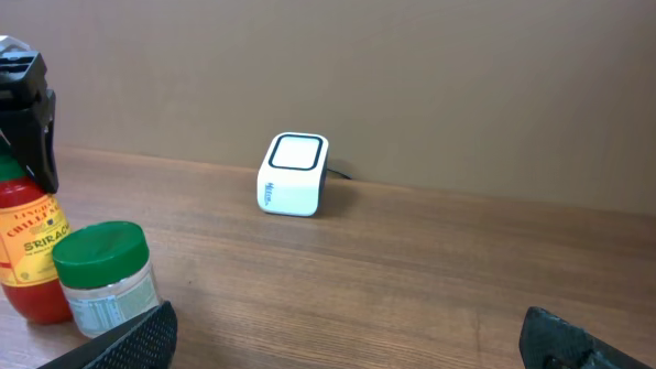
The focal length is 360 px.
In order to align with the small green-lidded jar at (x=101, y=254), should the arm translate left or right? Left.
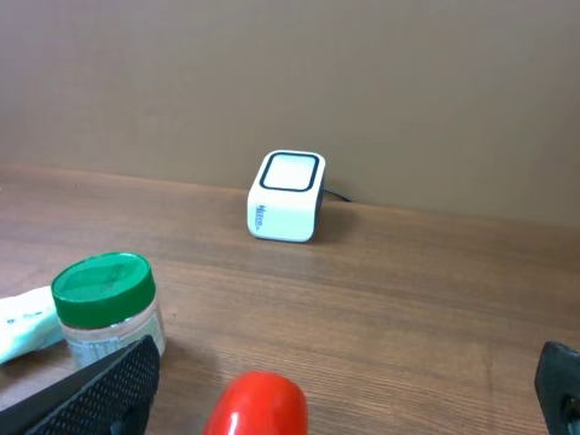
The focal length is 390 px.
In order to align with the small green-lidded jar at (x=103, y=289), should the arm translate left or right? Left.
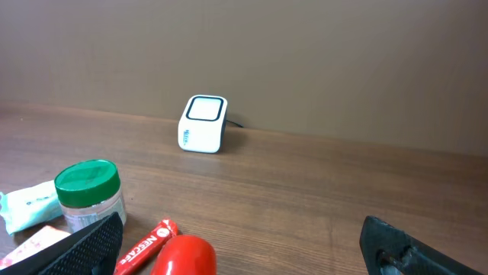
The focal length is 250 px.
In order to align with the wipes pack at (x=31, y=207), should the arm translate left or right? Left.
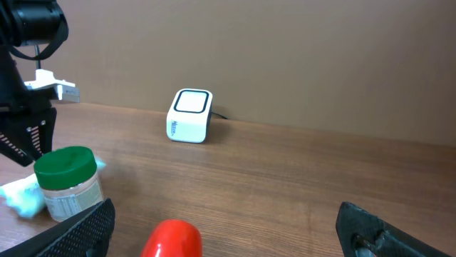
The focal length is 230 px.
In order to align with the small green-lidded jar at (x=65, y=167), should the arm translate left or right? Left.
